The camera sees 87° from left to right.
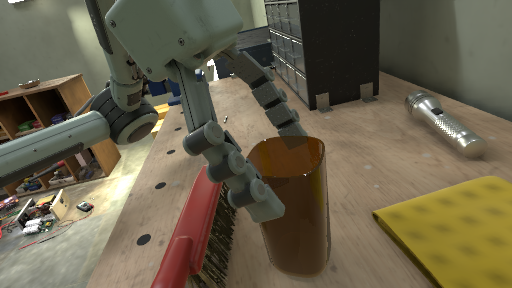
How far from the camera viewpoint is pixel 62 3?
3.067m

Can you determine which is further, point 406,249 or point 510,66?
point 510,66

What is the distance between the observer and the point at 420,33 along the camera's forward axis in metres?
0.594

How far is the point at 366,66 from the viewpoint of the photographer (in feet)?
1.896

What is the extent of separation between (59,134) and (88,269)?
1490 millimetres

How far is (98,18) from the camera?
261 mm

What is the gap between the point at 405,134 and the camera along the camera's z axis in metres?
0.448

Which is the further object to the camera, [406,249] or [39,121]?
[39,121]

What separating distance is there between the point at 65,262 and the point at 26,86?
141.4 centimetres

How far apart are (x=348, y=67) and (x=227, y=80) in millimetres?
529

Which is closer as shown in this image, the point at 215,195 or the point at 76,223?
the point at 215,195

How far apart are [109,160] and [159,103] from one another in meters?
1.396

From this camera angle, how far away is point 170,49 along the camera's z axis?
0.166 m

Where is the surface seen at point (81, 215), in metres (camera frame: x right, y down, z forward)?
(-1.270, 0.520, 1.981)

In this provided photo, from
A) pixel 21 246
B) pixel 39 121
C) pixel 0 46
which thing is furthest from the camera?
pixel 0 46

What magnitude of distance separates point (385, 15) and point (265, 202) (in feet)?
2.354

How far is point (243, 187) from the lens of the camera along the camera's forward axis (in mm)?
177

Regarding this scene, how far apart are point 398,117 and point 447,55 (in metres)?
0.172

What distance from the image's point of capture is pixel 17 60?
325.9 centimetres

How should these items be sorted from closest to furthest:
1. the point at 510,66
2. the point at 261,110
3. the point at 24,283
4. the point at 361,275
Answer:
the point at 361,275 → the point at 510,66 → the point at 261,110 → the point at 24,283

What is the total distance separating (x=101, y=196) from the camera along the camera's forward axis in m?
2.158

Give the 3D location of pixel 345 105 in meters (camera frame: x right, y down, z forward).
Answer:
(0.196, -0.084, 0.598)

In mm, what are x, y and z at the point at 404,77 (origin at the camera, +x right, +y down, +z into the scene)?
(374, -167, 685)
